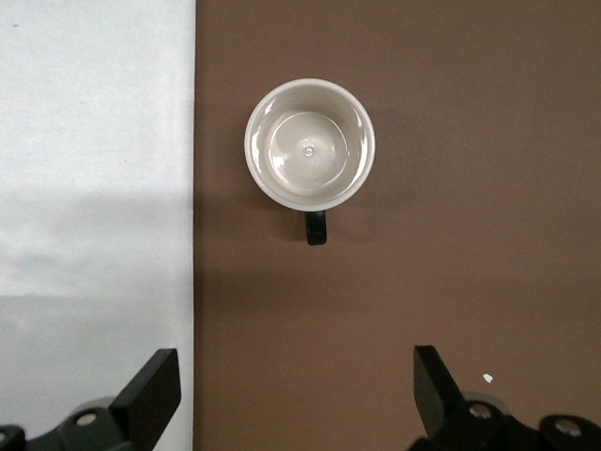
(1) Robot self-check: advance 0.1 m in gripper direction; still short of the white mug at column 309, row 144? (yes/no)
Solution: Yes.
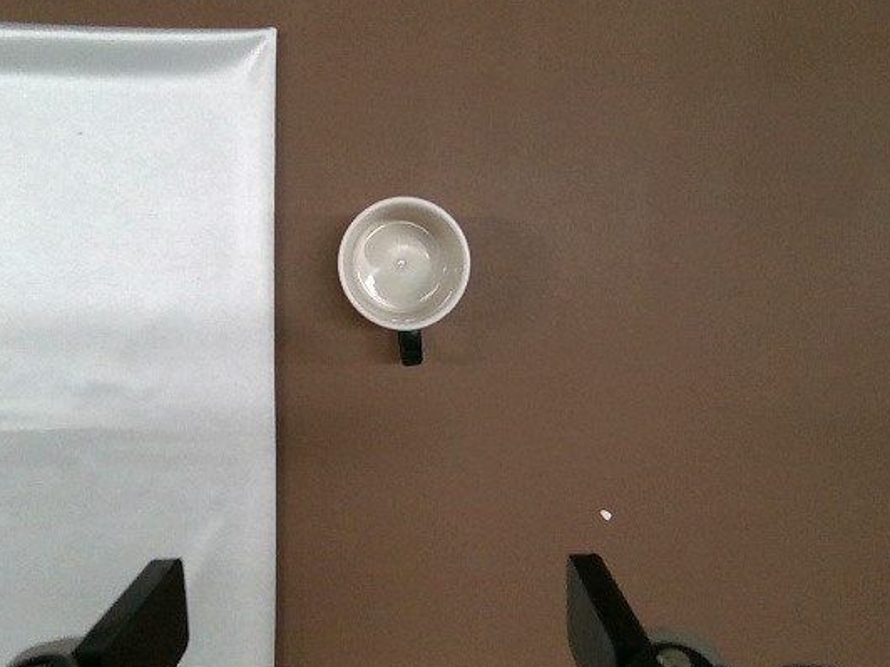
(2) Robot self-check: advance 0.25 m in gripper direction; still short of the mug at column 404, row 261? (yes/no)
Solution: Yes.
